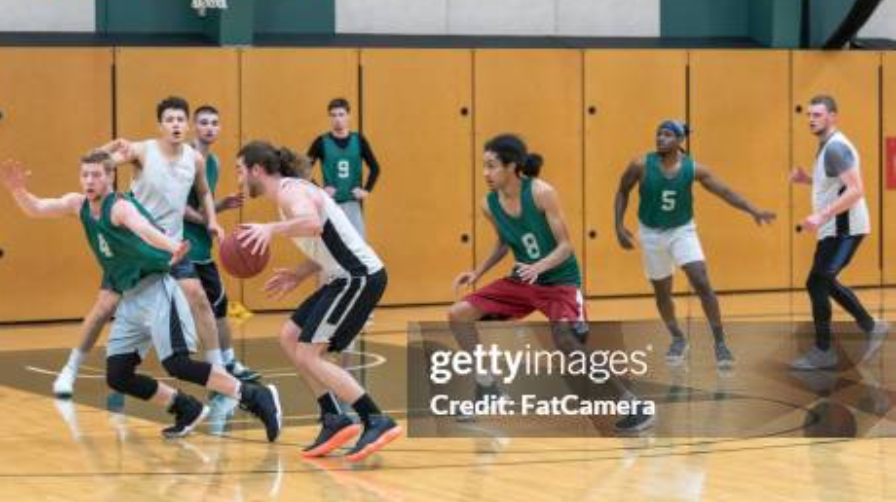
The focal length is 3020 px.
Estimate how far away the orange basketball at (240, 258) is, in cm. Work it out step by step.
Opposite edges: (219, 246), (265, 268)
True size ~ 23.4 cm
Apparent size = sqrt((265 - 219)**2 + (268 - 246)**2) = 51 px
Distance = focal length * true size / apparent size = 3020 * 23.4 / 51 = 1385.6 cm
